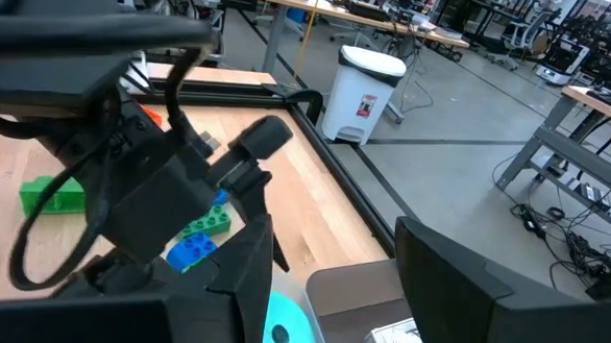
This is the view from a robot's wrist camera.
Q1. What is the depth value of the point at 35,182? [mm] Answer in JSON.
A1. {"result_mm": 373}

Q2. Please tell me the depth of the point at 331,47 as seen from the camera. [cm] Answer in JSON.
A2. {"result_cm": 414.5}

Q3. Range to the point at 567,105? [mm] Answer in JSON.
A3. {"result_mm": 2158}

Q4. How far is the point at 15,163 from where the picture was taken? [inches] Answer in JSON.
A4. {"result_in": 16.8}

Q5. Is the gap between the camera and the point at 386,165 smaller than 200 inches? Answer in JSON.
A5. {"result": true}

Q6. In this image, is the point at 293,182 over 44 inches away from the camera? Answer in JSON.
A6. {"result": false}

